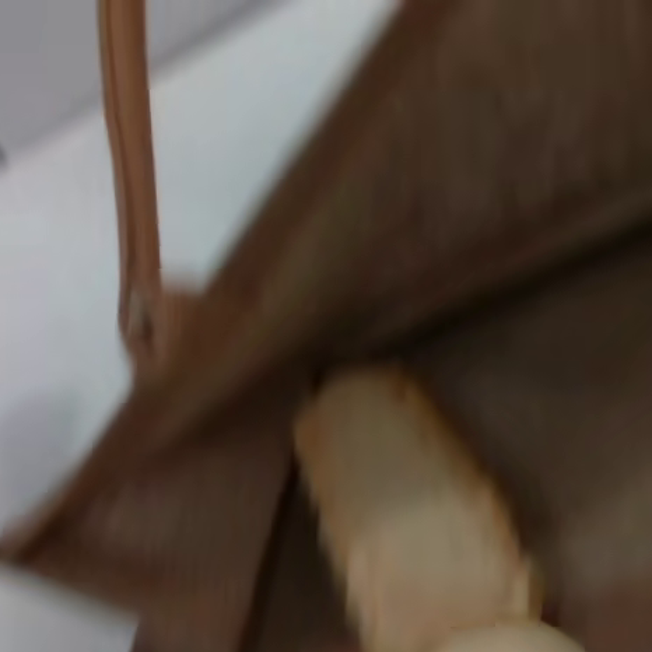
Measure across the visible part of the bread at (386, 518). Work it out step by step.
Real span ≈ 6.6 cm
Edge pixels: (325, 544), (485, 476)
Apparent span = √((485 - 325)² + (544 - 476)²) = 174 px
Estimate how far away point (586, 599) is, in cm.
28.8
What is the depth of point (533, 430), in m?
0.349
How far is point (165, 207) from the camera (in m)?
0.642
